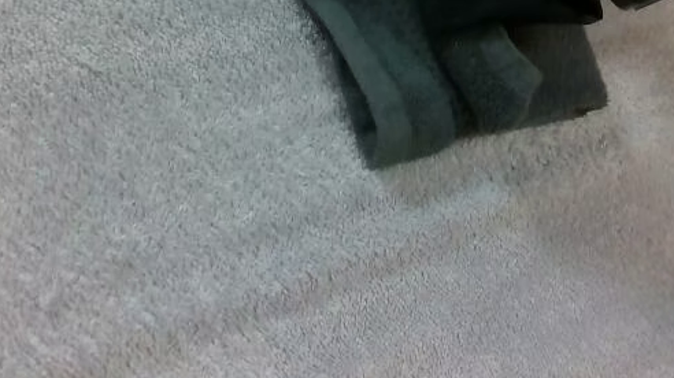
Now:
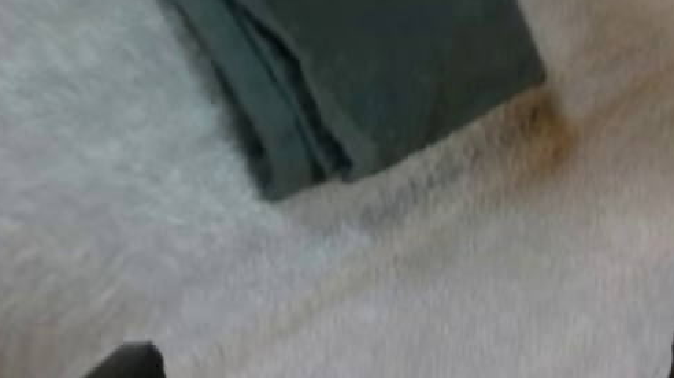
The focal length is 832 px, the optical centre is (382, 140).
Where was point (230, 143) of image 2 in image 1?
[345, 122]
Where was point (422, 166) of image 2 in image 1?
[500, 166]
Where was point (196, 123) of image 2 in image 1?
[320, 104]
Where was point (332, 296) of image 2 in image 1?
[420, 253]
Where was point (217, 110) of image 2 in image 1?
[336, 96]
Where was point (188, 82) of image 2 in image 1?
[316, 73]
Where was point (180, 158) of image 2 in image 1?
[307, 127]
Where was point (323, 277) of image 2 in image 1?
[414, 237]
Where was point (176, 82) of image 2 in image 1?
[307, 71]
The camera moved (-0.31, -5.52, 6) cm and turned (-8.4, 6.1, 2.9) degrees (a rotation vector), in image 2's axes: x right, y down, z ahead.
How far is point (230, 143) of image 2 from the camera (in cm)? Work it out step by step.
Same point in image 1: (345, 122)
Lens distortion: small
Without the rotation = (345, 122) rotated by (8.4, -6.1, -2.9) degrees = (250, 2)
Disparity in y = 2 - 143 = -141 px
Pixels from centre = 2 - 140 = -138 px
Depth = (focal length * move down - pixels from centre * move ahead) / disparity = (832 * (-5.52) - (-138) * 6) / (-141) = (-4592.64 - (-828)) / (-141) = -3764.64 / (-141) = 26.7 cm
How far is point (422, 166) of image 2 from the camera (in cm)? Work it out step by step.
Same point in image 1: (500, 166)
Lens distortion: small
Without the rotation = (500, 166) rotated by (8.4, -6.1, -2.9) degrees = (409, 40)
Disparity in y = 40 - 166 = -126 px
Pixels from centre = 40 - 140 = -100 px
Depth = (focal length * move down - pixels from centre * move ahead) / disparity = (832 * (-5.52) - (-100) * 6) / (-126) = (-4592.64 - (-600)) / (-126) = -3992.64 / (-126) = 31.7 cm
